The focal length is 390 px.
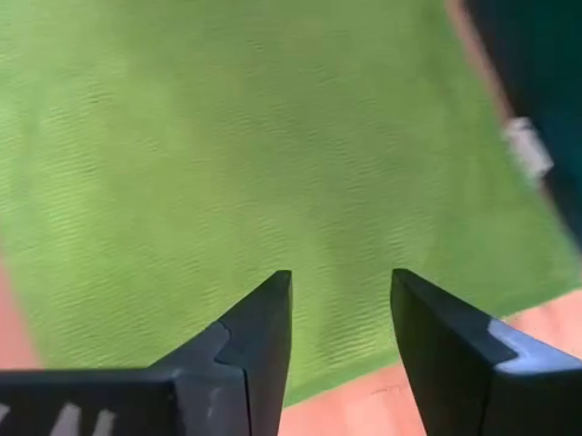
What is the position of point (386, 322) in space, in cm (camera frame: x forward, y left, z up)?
(15.8, -3.9, -4.3)

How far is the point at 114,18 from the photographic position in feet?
0.543

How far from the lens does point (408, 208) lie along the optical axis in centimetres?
15.9

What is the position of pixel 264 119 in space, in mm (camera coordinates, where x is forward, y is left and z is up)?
(162, 11, 41)

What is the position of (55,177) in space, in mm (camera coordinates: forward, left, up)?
(164, 97, 17)

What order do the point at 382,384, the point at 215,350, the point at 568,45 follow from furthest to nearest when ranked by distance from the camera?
the point at 382,384 > the point at 568,45 > the point at 215,350

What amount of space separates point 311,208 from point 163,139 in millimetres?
67

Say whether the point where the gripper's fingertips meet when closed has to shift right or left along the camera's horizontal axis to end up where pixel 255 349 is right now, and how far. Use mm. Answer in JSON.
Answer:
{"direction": "left", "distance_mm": 20}

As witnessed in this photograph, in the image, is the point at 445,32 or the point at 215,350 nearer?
the point at 215,350

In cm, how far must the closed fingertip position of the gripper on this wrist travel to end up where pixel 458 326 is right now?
4.2

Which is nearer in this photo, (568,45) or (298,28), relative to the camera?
(568,45)

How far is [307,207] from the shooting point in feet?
0.526

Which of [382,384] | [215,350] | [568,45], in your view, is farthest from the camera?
[382,384]

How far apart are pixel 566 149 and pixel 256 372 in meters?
0.134

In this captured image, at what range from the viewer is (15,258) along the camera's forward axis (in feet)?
0.534

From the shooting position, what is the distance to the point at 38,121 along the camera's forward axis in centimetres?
16.5

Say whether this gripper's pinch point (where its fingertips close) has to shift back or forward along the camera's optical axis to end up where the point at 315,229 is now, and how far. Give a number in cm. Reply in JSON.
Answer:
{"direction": "forward", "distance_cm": 5.1}

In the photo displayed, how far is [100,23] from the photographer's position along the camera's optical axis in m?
0.166

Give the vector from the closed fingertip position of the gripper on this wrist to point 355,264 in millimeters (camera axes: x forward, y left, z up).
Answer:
(50, -12, 0)

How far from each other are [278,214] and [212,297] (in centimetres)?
4.3

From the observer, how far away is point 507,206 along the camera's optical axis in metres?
0.158

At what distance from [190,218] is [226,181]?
2.1 cm

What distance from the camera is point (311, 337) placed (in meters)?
0.158

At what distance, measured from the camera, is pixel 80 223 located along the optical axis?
0.534 ft

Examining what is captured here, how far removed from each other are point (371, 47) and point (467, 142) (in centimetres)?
5.6

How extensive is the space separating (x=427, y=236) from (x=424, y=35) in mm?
84

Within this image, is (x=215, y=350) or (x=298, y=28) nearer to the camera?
(x=215, y=350)
